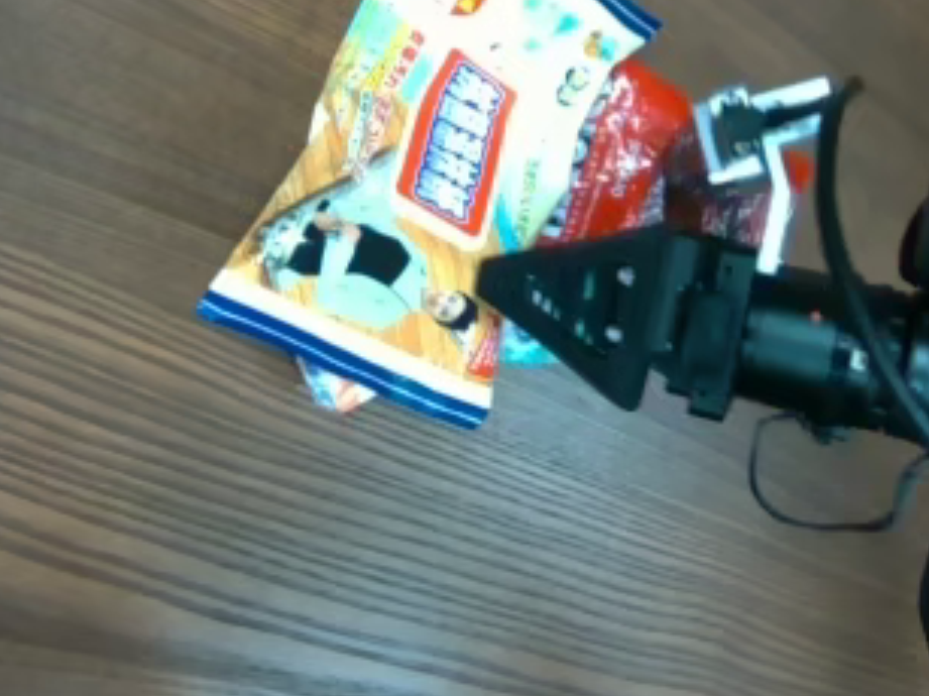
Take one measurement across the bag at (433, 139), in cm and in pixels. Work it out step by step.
Real size ~ 12.0 cm
Edges: (327, 85), (556, 202)
Size in the image = sqrt((556 - 327)**2 + (202 - 85)**2) = 257 px
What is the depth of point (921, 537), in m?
0.66
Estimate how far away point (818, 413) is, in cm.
36.1
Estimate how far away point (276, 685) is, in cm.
45.8
